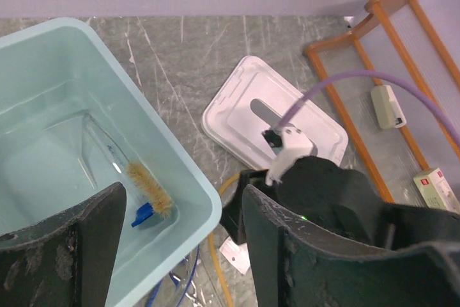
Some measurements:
Q1. lateral offset of the small brush from the gripper fingers? Roughly is fine. Reply in plain English.
A1. Probably 4 cm left.

Q2. How far must the end effector move forward until its tips are level with the small brush? Roughly is fine. Reply in plain English.
A2. About 10 cm, forward only.

